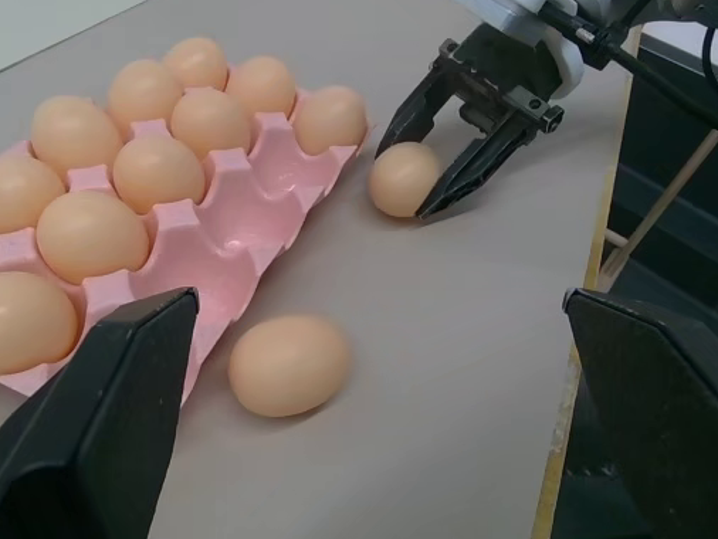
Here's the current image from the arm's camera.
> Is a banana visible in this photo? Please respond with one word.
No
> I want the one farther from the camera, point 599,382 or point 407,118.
point 407,118
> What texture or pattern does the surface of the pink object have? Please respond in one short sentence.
It is moulded into a repeating grid of raised peaks and rounded hollows.
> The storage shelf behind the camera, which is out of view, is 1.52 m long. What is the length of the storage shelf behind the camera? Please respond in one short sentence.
The storage shelf is 1.52 m long.
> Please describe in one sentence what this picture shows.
A robotic gripper with black fingers grasps an egg on a grey surface, beside another loose egg and a pink tray holding more eggs, with the dark jaws of a second gripper in the foreground.
